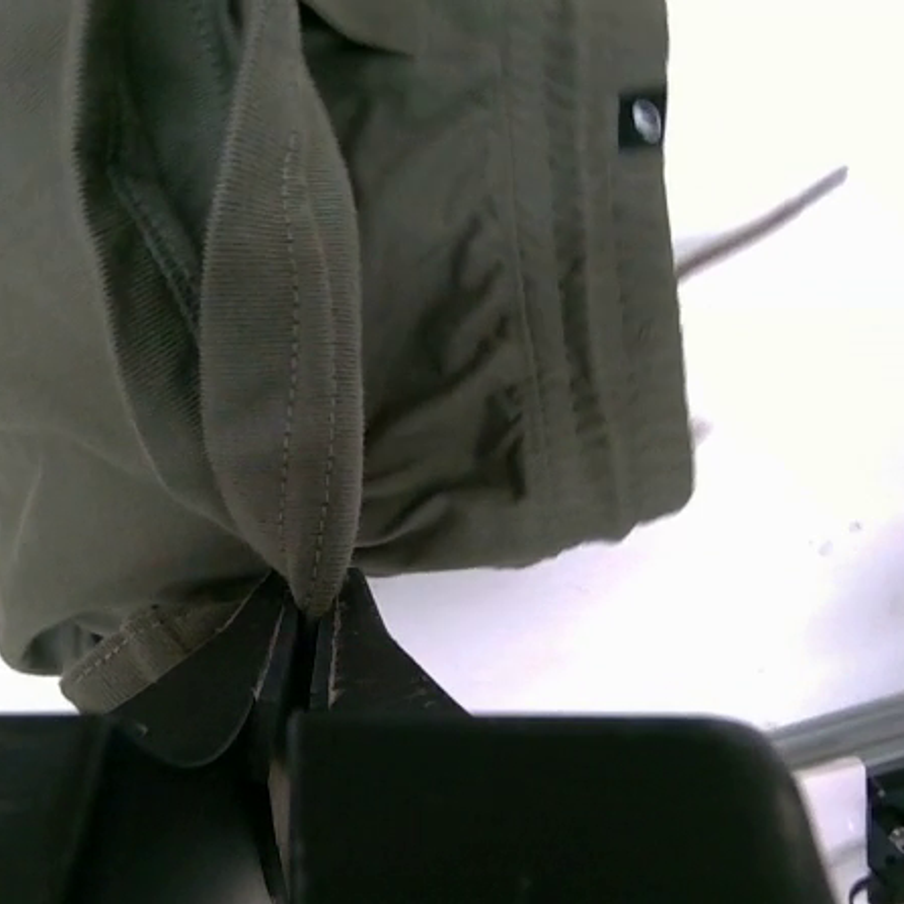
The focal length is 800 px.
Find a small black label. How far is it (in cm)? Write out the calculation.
Location: (643, 110)
Edges: (642, 92), (642, 148)
Size in the image = 148 - 92 = 56 px
True size ~ 1.6 cm
Distance from the camera = focal length * true size / size in the image = 800 * 1.6 / 56 = 22.9 cm
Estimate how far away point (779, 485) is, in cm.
34.0
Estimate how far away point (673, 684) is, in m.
0.381
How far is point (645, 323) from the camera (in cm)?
26.5
